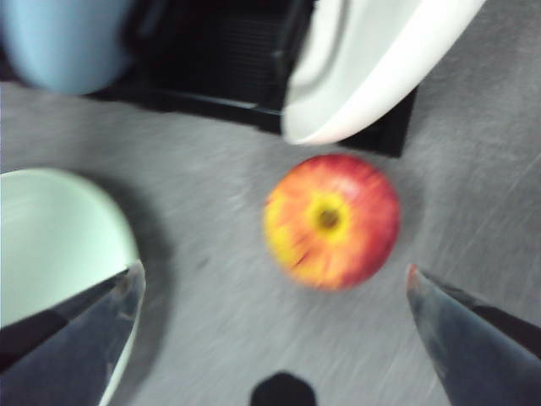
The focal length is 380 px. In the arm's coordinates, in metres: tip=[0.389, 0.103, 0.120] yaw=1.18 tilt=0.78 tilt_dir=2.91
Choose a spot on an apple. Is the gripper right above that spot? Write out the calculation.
Apple: at (331, 219)
Where the gripper would land: (302, 311)
Gap right in the image ≈ 0.020 m
Gap up in the image ≈ 0.035 m
Image right, in the arm's axes = (cos(yaw), sin(yaw)) = (cos(1.18), sin(1.18)) = (0.381, 0.925)
Image up, in the arm's axes = (-sin(yaw), cos(yaw)) = (-0.925, 0.381)
Move = gap right · image right + gap up · image up = 0.020 · (0.381, 0.925) + 0.035 · (-0.925, 0.381) = (-0.025, 0.032) m
New position = tip + move = (0.389, 0.103) + (-0.025, 0.032) = (0.364, 0.135) m
Distance to move = √((-0.025)² + 0.032²) = 0.041 m
Lined up (within 0.02 m)? 0.041 ≥ 0.02, so no
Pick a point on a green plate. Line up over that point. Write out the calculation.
Green plate: at (50, 244)
Where the gripper would land: (302, 311)
Gap right in the image ≈ -0.182 m
Gap up in the image ≈ 0.050 m
Image right, in the arm's axes = (cos(yaw), sin(yaw)) = (cos(1.18), sin(1.18)) = (0.381, 0.925)
Image up, in the arm's axes = (-sin(yaw), cos(yaw)) = (-0.925, 0.381)
Move = gap right · image right + gap up · image up = -0.182 · (0.381, 0.925) + 0.050 · (-0.925, 0.381) = (-0.116, -0.149) m
New position = tip + move = (0.389, 0.103) + (-0.116, -0.149) = (0.273, -0.046) m
Distance to move = √((-0.116)² + (-0.149)²) = 0.189 m
Lined up before the move (within 0.02 m)? 0.189 ≥ 0.02, so no
